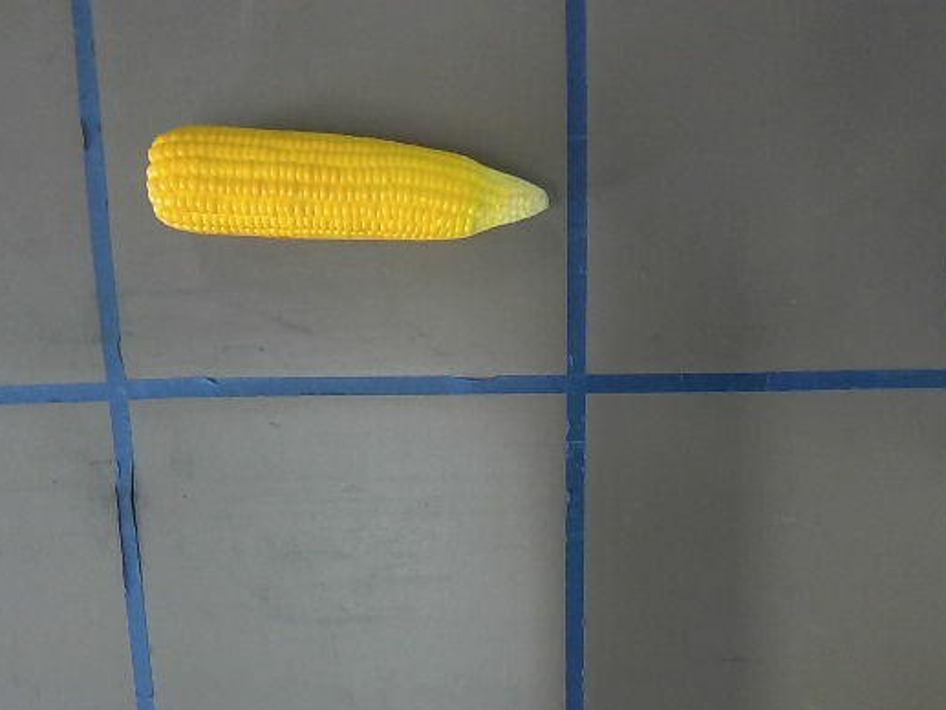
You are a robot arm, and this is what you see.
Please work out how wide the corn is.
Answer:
approximately 4.6 centimeters
